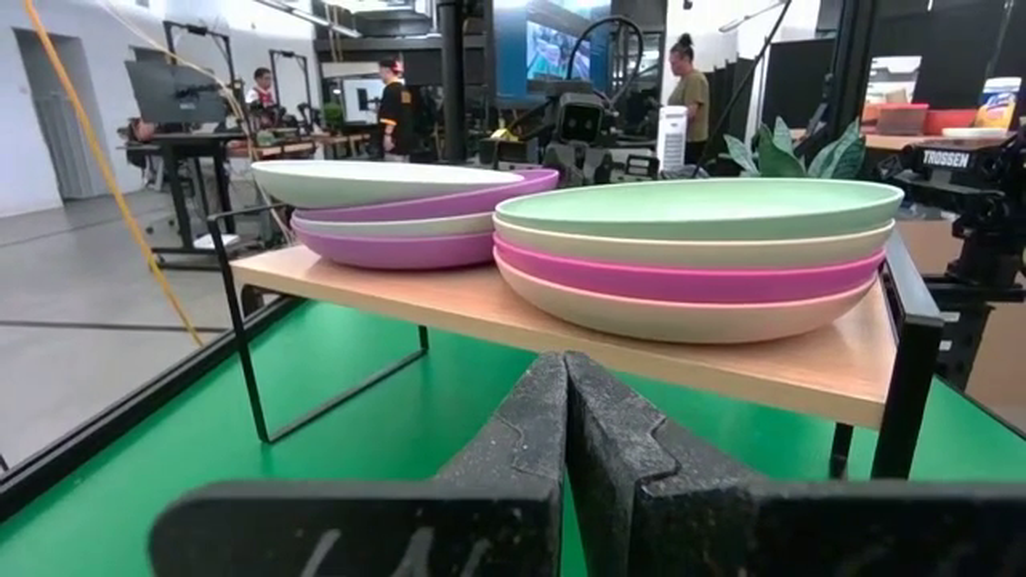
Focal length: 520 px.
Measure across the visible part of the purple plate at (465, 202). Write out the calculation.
Actual span ≈ 15.1 cm
Opposite edges: (336, 221), (557, 181)
Apparent span = √((557 − 336)² + (221 − 181)²) = 225 px
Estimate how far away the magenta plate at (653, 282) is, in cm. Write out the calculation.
Actual span ≈ 15.0 cm
Opposite edges: (517, 267), (870, 279)
Apparent span = √((870 − 517)² + (279 − 267)²) = 353 px
Distance = focal length × actual span / apparent span = 520 × 15.0 / 353 = 22.1 cm
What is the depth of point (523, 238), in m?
0.231
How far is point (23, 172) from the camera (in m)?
4.891
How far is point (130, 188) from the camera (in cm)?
489.1
